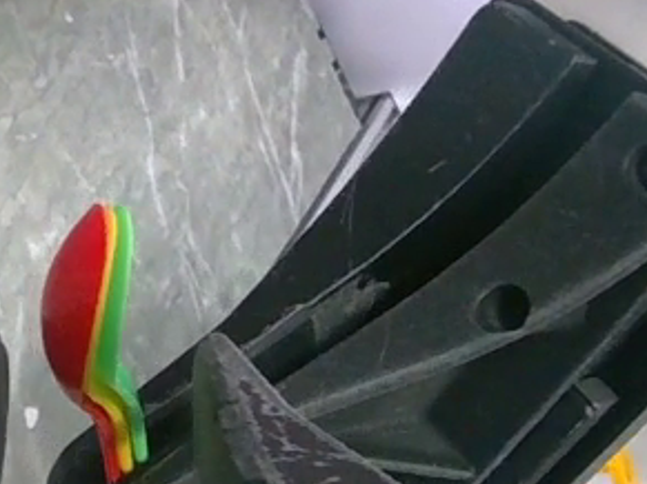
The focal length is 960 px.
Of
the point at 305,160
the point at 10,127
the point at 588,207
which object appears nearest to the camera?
the point at 588,207

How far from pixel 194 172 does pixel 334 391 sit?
435 millimetres

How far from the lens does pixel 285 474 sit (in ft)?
0.29

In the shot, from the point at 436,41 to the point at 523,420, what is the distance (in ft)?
2.14

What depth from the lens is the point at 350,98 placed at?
2.745ft

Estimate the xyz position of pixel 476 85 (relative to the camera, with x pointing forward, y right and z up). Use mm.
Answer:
(183, 27, 29)

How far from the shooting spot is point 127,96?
0.54 metres

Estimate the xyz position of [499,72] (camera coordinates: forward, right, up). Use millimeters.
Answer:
(181, 30, 31)

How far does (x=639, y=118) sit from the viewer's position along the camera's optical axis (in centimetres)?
16.9

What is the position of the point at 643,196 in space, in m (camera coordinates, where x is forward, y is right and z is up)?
(0.167, 0.050, 0.007)

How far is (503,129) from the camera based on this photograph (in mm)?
179

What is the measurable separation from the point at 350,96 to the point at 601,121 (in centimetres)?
63.8

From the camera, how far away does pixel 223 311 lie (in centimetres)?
58.9

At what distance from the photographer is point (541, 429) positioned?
191 millimetres

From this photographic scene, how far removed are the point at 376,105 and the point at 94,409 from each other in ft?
2.35

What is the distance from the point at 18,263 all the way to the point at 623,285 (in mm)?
336

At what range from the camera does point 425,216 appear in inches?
7.04

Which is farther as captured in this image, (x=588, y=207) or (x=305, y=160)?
(x=305, y=160)

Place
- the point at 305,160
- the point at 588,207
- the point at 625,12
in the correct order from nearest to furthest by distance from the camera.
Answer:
the point at 588,207 < the point at 625,12 < the point at 305,160

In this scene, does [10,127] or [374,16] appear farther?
[374,16]

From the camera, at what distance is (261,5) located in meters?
0.69
